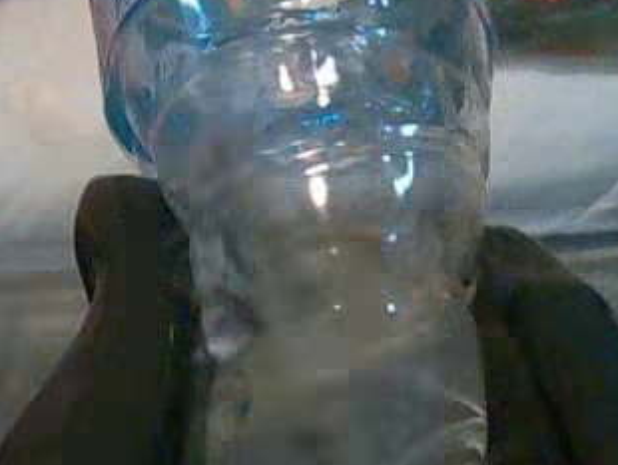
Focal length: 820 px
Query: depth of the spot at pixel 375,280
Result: It's 8 cm away.
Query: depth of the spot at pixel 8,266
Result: It's 48 cm away.
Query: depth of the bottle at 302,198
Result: It's 8 cm away.
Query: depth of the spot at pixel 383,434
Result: It's 8 cm away.
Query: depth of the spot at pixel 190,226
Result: It's 9 cm away.
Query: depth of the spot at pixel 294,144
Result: It's 8 cm away.
